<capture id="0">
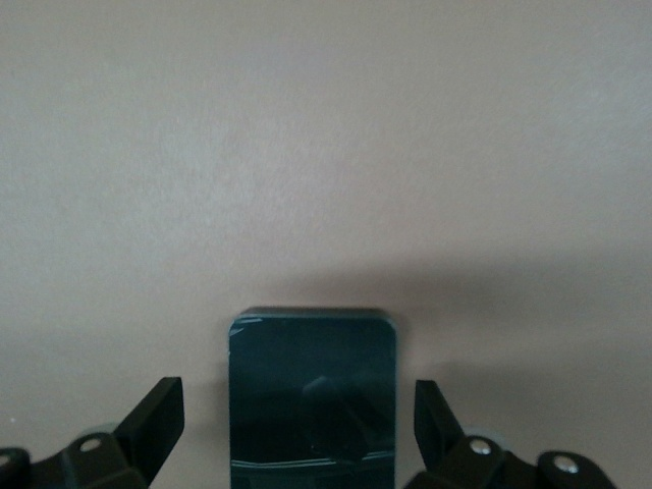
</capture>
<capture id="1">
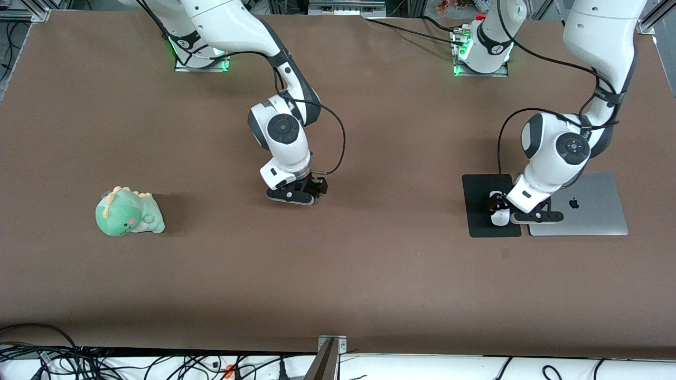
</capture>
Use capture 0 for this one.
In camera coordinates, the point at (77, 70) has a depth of 18.3 cm.
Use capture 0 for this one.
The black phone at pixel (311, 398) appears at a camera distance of 16.8 cm.
